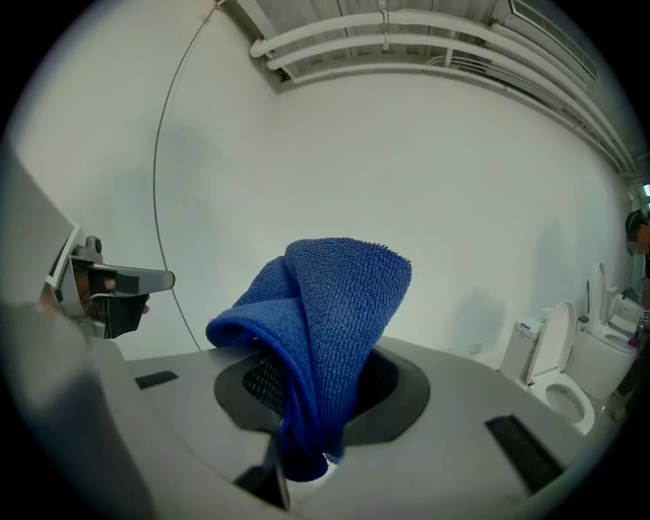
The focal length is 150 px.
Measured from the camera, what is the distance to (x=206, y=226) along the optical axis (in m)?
0.641

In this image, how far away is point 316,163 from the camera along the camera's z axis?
91.9cm

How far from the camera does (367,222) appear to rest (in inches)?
35.27

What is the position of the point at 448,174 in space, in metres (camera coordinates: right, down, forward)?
(0.771, -0.524, 0.748)

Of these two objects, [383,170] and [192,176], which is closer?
[192,176]

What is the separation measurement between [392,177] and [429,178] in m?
0.236

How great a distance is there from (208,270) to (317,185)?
0.796 m

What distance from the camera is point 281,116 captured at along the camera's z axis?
91.6cm

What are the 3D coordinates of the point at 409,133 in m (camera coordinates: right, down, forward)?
(0.552, -0.815, 0.777)

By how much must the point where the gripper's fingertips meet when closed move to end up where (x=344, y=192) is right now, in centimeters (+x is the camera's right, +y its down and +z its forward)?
(12.2, -45.3, 79.8)

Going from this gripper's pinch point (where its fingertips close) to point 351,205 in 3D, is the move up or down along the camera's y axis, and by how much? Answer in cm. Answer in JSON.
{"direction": "up", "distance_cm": 36.7}

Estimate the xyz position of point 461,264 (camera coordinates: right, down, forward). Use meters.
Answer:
(0.845, 0.047, 0.776)

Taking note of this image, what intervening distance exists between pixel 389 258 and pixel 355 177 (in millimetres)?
960

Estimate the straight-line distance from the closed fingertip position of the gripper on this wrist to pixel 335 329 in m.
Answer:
0.048

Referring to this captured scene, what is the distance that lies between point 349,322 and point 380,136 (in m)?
1.157

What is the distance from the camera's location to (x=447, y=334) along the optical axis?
32.36 inches

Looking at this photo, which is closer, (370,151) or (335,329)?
(335,329)

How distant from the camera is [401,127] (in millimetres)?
781

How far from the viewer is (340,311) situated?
6.8 cm

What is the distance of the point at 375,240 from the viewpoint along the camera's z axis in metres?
0.895

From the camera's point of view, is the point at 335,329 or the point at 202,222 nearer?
the point at 335,329

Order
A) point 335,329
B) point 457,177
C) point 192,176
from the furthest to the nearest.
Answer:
point 457,177
point 192,176
point 335,329

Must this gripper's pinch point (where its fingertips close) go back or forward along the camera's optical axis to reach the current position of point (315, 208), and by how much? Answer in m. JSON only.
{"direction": "forward", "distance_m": 0.844}

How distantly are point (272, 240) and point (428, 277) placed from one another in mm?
1041

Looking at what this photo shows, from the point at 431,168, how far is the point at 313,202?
789mm

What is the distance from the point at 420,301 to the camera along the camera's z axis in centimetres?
86.0

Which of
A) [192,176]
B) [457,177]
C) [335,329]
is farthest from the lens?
[457,177]
